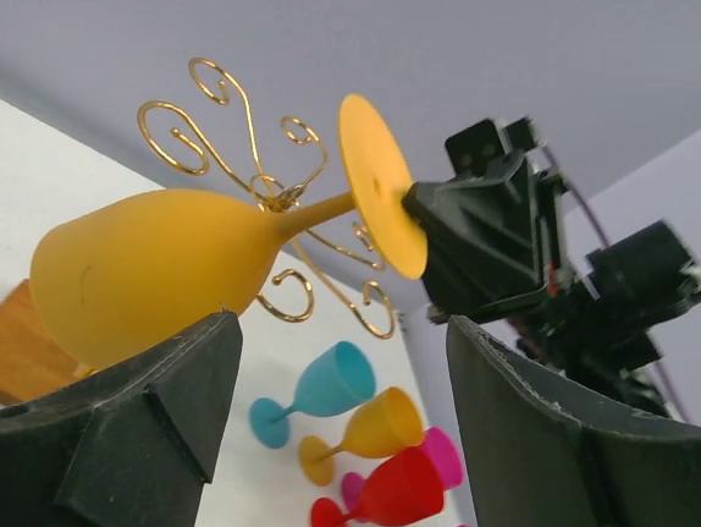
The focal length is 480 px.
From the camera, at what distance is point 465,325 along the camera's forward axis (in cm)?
12.9

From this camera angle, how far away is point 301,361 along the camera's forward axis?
31.59 inches

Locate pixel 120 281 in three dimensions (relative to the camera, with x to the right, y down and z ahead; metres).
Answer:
(-0.097, 0.008, 0.201)

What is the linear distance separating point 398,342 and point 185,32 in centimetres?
76.3

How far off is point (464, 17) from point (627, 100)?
38.1 cm

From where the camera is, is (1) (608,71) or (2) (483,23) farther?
(1) (608,71)

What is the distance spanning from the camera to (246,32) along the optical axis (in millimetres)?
667

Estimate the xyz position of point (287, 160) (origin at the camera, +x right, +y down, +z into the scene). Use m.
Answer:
(-0.110, -0.180, 0.844)

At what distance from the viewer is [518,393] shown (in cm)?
8.3

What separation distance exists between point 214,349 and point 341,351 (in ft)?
1.688

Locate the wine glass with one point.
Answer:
(144, 270)

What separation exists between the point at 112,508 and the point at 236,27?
0.701m

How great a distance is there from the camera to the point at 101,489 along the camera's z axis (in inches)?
2.80

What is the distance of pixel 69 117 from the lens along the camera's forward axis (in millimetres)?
713

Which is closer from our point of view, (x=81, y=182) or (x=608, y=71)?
(x=81, y=182)

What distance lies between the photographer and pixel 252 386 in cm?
68.8

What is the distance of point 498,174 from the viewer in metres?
0.269

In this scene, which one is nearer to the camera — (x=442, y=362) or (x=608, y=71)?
(x=608, y=71)
